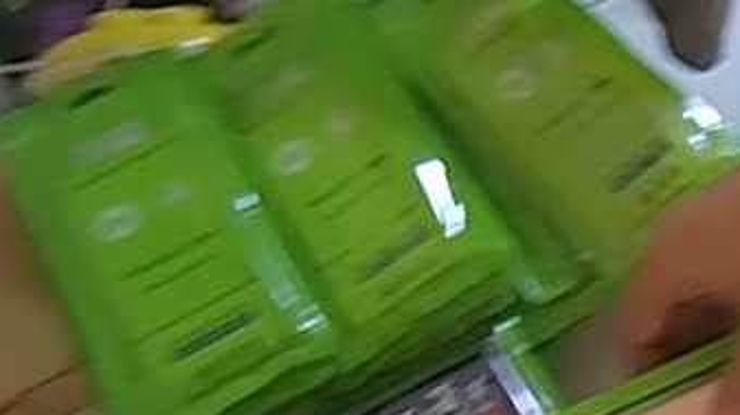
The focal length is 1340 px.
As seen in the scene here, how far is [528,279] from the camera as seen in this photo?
2.274 feet

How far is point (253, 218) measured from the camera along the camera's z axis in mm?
706

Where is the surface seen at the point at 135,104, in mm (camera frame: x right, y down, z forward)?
(-127, -56, 738)

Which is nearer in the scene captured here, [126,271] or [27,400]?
[126,271]

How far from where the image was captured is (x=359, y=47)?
75.5 cm

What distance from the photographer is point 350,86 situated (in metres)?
0.745

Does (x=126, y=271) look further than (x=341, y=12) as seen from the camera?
No

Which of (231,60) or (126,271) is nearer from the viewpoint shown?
(126,271)

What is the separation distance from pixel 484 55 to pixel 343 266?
0.150 metres

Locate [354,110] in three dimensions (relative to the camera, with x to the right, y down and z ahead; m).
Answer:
(-0.008, -0.053, 0.737)

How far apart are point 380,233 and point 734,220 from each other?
293 mm

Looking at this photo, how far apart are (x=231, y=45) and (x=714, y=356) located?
391 millimetres

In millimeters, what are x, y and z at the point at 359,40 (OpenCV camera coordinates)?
(-6, -94, 756)

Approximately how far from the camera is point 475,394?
683 mm

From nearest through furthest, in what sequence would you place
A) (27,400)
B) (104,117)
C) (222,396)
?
(222,396) → (104,117) → (27,400)

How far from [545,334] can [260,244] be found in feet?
0.521

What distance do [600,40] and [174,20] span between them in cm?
43.6

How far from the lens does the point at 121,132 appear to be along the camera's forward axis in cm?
72.7

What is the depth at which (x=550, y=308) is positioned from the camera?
0.711 m

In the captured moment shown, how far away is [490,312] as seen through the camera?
70.6cm

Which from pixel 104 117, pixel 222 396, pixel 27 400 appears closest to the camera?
pixel 222 396

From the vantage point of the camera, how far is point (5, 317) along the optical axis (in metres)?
1.203

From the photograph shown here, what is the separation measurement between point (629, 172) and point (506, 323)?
0.347 feet
